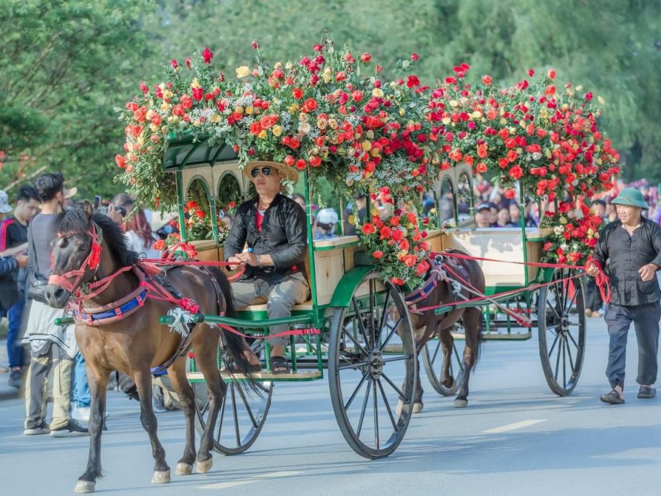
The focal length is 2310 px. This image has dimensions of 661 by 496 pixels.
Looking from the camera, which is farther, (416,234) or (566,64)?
(566,64)

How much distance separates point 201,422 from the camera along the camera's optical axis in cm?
1787

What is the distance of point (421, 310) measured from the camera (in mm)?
20487

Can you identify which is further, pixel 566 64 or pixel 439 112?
pixel 566 64

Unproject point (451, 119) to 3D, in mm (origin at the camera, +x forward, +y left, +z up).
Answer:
(22410, -1178, 1245)

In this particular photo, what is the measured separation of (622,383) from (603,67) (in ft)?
152

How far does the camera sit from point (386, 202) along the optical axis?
18986mm

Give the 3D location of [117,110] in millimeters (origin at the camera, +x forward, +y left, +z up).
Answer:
(17417, 1607, 1034)

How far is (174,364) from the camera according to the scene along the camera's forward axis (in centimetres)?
1681

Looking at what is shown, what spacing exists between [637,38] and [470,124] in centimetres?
4848

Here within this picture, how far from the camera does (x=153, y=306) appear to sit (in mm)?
15661

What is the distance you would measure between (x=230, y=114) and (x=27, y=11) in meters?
20.4

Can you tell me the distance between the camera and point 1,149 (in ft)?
115

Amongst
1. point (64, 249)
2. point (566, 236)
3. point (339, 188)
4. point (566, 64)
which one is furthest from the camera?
point (566, 64)

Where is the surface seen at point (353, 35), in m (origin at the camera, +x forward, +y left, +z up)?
(61.78, -0.60, 5.69)

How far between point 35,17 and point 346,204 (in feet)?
62.6

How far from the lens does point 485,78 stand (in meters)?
23.6

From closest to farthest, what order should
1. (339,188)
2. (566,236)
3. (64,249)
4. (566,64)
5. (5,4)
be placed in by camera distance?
(64,249) < (339,188) < (566,236) < (5,4) < (566,64)

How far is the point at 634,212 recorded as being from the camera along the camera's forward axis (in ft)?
72.5

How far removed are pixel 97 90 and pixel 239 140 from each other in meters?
26.0

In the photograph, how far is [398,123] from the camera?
17392 millimetres

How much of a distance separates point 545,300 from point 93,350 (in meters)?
8.64

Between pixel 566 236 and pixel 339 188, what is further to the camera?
pixel 566 236
